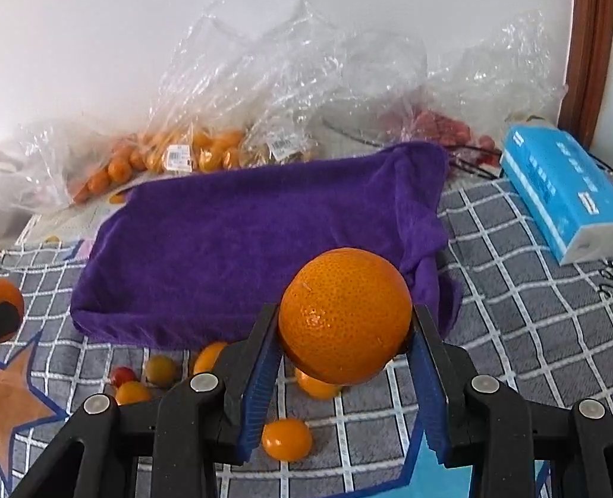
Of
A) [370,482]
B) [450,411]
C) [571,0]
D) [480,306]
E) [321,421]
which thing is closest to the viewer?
[450,411]

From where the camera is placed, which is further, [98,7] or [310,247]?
[98,7]

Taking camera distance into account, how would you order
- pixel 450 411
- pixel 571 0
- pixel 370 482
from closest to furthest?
pixel 450 411 → pixel 370 482 → pixel 571 0

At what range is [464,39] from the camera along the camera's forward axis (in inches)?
16.98

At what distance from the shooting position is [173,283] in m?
0.35

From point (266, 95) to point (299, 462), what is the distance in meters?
0.41

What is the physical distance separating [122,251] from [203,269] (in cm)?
10.2

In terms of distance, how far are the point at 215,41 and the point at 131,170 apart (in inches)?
9.73

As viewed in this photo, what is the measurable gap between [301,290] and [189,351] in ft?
0.75

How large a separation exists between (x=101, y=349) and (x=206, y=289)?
0.12 m

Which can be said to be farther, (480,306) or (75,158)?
(75,158)

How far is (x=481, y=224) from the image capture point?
0.34 meters

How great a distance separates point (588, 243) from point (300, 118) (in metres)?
0.34

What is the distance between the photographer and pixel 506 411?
62 millimetres

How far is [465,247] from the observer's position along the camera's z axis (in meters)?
0.33

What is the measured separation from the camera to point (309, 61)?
1.228 ft

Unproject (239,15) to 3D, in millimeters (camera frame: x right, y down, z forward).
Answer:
(-101, -320, 429)

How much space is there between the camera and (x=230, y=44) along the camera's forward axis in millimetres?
407

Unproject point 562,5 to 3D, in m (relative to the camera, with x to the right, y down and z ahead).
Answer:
(0.386, -0.372, 0.366)

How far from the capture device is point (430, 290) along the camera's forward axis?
261mm

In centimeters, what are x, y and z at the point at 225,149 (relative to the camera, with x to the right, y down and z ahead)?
(-11.1, -13.2, 47.3)

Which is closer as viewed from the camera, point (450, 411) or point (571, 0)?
point (450, 411)

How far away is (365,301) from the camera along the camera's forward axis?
98 millimetres
